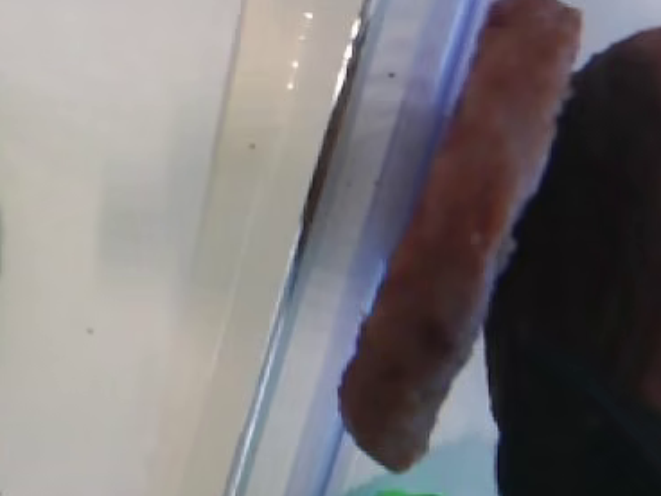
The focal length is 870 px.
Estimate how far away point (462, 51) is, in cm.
21.0
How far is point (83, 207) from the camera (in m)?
0.219
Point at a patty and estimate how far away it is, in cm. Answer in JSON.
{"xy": [423, 326], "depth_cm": 12.9}
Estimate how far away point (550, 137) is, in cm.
12.9
